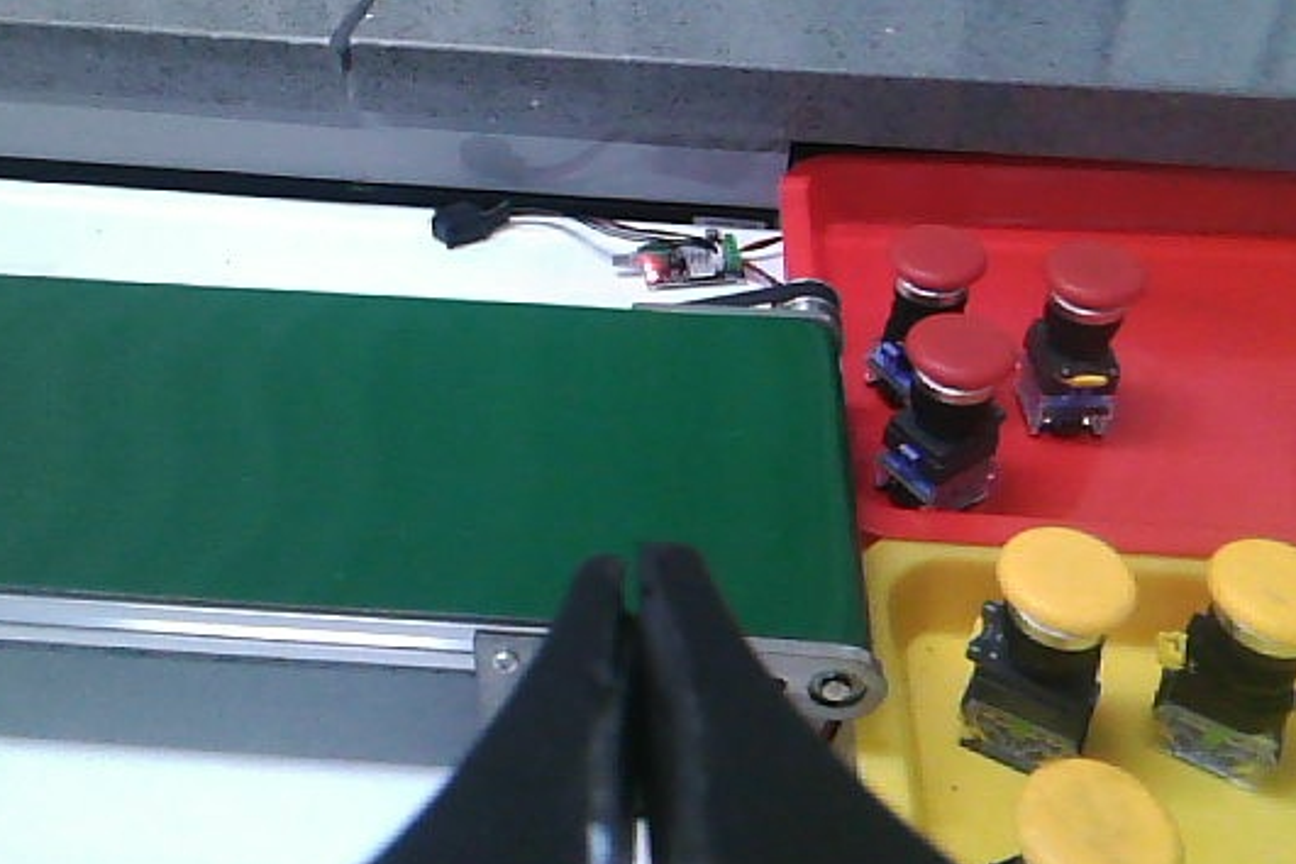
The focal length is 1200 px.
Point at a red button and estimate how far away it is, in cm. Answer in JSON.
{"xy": [938, 259], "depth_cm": 46.3}
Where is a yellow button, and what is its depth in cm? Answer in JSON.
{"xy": [1101, 845], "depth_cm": 27.9}
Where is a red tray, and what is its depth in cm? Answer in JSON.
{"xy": [1263, 418], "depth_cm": 49.9}
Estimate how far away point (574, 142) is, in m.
0.614
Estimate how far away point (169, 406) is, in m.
0.404
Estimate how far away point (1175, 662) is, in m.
0.368
